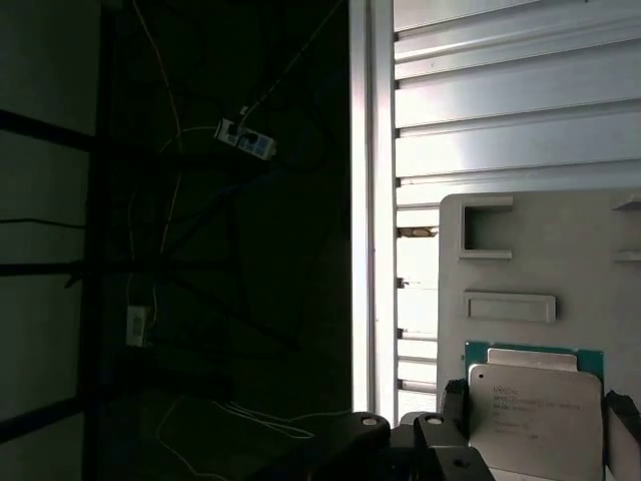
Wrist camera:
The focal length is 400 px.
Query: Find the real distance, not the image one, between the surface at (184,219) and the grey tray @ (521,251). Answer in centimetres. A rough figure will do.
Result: 134 centimetres
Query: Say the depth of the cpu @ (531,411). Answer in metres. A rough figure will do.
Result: 0.15 metres
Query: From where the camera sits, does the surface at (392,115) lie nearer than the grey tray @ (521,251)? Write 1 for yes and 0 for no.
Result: 0
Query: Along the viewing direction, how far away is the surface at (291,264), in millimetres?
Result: 1244 millimetres
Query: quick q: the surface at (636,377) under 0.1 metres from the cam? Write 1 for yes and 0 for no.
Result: 0
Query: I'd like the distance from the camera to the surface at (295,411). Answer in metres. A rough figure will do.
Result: 1.21 metres
